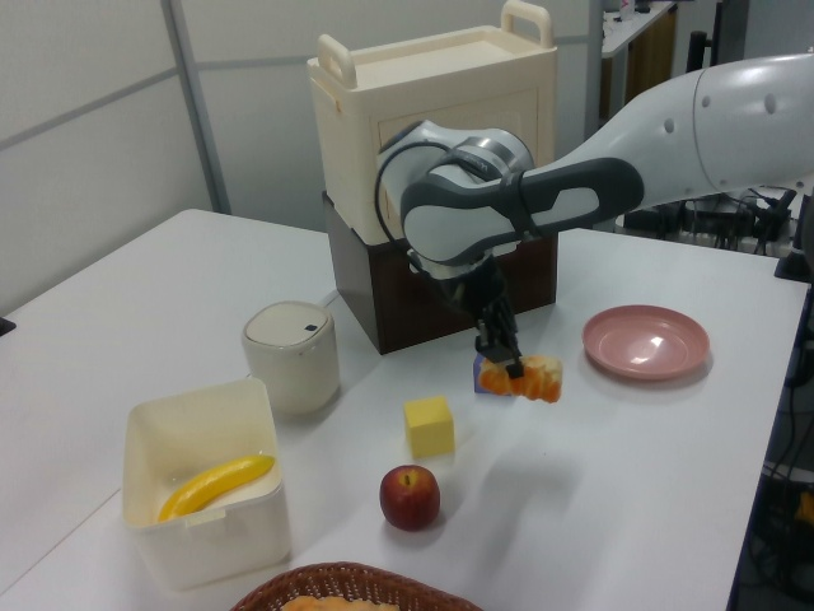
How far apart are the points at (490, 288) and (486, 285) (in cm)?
0.6
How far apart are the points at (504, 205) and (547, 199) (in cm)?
4.4
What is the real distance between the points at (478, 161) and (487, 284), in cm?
18.7
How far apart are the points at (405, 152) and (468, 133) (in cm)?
7.4
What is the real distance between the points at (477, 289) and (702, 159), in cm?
34.8
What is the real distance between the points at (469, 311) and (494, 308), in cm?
4.3
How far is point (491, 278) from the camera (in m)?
0.951
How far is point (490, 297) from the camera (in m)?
0.954
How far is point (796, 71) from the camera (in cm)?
61.3
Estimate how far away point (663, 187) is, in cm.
69.1
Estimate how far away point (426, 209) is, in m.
0.778
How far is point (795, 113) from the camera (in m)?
0.608
